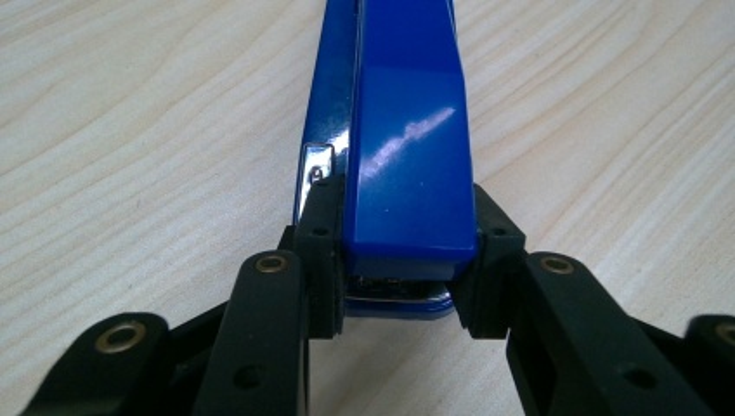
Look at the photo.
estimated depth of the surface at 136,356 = 5.3 centimeters
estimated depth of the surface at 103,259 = 11.9 centimeters
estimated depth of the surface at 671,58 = 15.9 centimeters
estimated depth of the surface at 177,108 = 13.7 centimeters
